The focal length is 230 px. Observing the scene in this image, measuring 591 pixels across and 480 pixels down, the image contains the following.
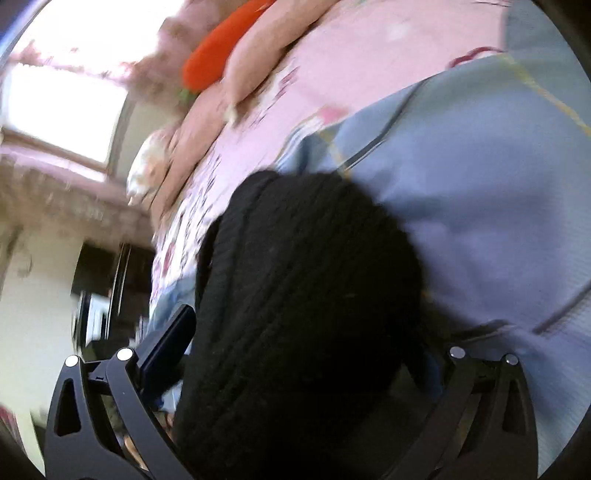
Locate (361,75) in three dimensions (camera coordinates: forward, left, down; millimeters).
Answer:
(167, -66, -158)

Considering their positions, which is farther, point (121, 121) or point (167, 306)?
point (121, 121)

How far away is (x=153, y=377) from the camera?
0.067m

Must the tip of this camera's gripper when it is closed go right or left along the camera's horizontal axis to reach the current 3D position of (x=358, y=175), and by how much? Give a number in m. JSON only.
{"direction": "right", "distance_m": 0.043}

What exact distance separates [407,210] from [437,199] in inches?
0.69

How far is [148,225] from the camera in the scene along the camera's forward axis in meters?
1.221

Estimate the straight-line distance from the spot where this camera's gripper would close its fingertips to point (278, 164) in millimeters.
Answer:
152

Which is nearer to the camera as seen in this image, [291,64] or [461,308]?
[461,308]

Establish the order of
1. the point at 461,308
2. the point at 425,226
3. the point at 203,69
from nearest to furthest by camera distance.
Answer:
the point at 461,308
the point at 425,226
the point at 203,69

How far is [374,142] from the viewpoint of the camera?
5.36 inches

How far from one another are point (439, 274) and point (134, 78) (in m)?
1.137

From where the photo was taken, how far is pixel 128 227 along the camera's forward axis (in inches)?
46.47

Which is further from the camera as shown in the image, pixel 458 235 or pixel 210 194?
pixel 210 194

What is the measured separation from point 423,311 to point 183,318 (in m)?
0.111

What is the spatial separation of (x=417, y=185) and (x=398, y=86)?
0.289ft

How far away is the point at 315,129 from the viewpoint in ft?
0.639

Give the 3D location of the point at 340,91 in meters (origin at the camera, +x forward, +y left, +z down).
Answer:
(0.188, -0.048, -0.150)

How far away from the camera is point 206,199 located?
0.417 metres

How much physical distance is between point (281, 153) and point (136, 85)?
3.151 ft

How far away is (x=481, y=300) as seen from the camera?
0.067 meters

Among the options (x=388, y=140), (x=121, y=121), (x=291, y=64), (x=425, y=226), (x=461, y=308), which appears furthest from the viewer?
(x=121, y=121)

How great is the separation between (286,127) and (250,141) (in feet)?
0.349

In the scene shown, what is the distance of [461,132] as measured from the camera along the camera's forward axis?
0.285 feet

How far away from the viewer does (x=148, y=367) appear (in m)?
0.066

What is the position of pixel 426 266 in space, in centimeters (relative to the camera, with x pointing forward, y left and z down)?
(9.2, -6.3, 1.2)

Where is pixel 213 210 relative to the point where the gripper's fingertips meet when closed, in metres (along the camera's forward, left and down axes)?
(0.226, 0.130, -0.087)

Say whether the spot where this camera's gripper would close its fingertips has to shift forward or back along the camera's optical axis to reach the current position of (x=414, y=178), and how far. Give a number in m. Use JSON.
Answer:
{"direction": "back", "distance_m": 0.021}
